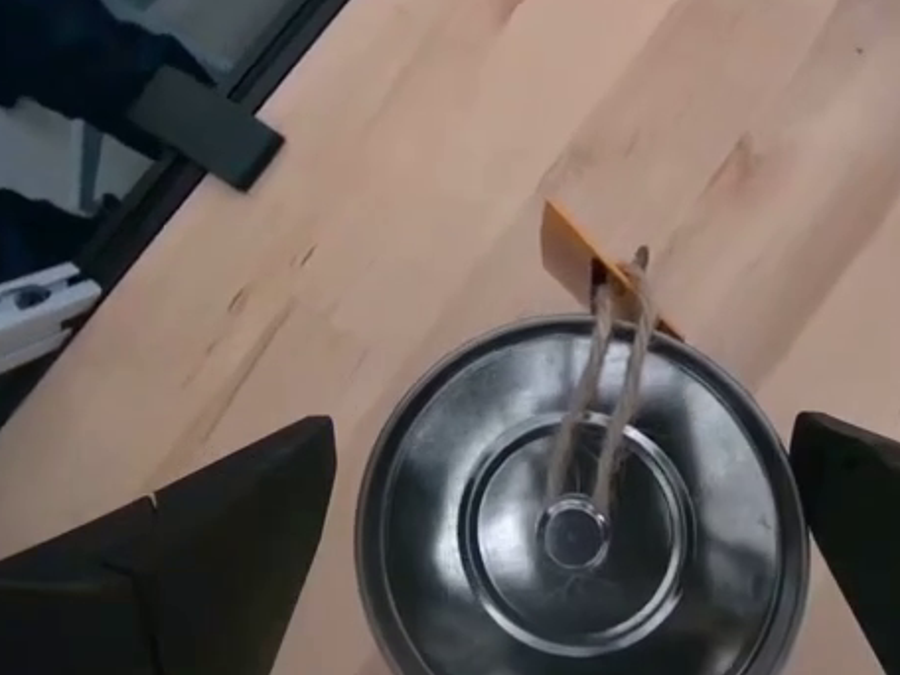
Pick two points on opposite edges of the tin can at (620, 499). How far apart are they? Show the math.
True size ≈ 6.8 cm
Edges: (360, 499), (796, 499)
Size in the image = 796 − 360 = 436 px
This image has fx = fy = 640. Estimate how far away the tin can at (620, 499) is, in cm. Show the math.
Distance = focal length × true size ÷ size in the image = 640 × 6.8 ÷ 436 = 10.0 cm
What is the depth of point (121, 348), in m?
0.222
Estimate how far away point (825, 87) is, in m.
0.211
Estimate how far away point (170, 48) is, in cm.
23.9
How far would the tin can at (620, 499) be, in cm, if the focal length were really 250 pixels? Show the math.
Distance = focal length × true size ÷ size in the image = 250 × 6.8 ÷ 436 = 3.9 cm
